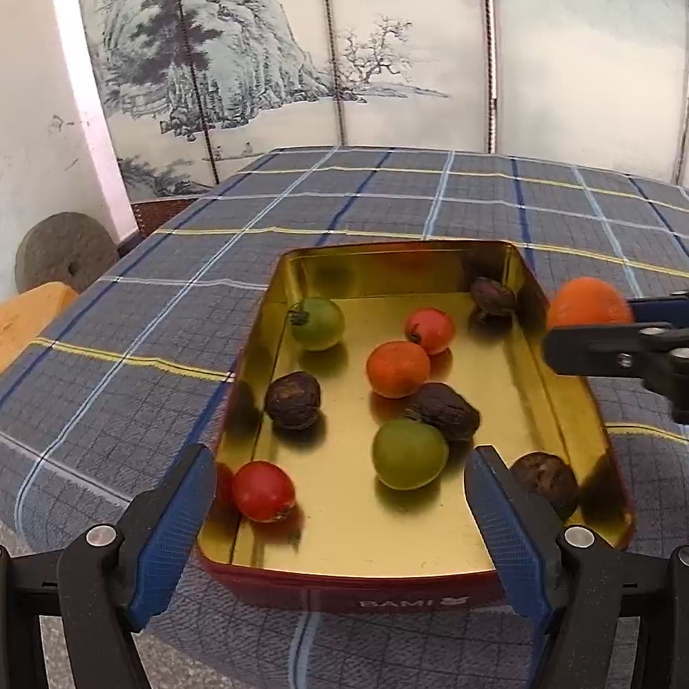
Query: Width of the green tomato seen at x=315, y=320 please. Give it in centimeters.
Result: 4 cm
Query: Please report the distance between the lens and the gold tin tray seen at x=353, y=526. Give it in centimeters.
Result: 19 cm
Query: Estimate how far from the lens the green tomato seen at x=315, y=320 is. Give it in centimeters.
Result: 27 cm
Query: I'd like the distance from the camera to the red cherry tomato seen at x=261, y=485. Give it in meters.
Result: 0.18 m
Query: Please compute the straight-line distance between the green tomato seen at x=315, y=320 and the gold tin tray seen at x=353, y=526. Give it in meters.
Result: 0.13 m
